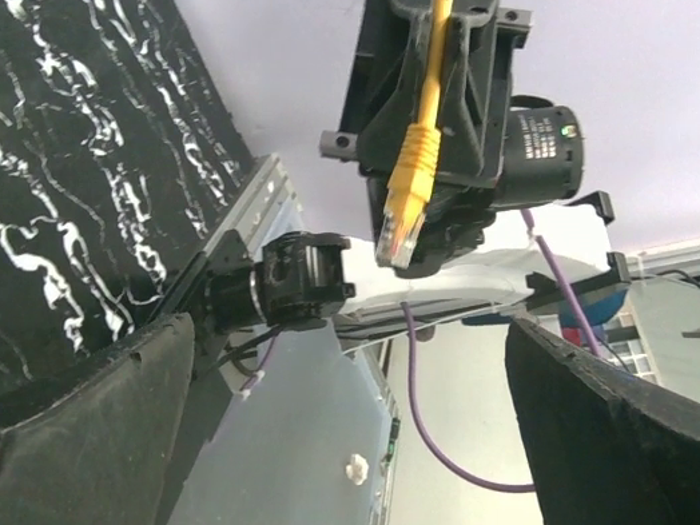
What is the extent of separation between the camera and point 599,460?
91mm

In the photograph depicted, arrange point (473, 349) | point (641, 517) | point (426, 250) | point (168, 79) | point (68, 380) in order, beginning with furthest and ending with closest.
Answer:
point (473, 349)
point (168, 79)
point (426, 250)
point (68, 380)
point (641, 517)

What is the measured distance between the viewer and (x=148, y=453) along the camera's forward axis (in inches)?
4.60

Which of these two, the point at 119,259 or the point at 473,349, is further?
the point at 473,349

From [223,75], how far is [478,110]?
0.559 metres

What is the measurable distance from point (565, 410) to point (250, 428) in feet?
1.818

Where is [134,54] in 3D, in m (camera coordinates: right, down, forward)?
(-0.211, -0.204, 0.564)

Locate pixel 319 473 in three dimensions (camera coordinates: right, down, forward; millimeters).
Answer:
(-39, 273, 748)

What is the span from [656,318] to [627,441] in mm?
3700

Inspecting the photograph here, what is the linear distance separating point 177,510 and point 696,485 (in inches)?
19.38

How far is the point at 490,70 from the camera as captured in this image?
252 mm

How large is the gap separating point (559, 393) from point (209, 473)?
490 millimetres

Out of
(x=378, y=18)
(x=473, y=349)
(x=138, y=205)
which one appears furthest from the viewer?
(x=473, y=349)

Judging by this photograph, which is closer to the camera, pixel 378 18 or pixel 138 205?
pixel 378 18

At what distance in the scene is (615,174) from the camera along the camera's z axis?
73.9 cm

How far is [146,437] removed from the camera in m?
0.115

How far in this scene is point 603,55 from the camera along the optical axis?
2.149 ft

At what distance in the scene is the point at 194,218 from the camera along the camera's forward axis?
60.4 cm

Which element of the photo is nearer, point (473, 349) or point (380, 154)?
point (380, 154)

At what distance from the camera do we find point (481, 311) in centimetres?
59.7

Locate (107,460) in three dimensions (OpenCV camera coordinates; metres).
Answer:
(-0.041, 0.033, 0.098)

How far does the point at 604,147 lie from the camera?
719mm

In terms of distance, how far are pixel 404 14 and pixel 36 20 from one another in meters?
0.369
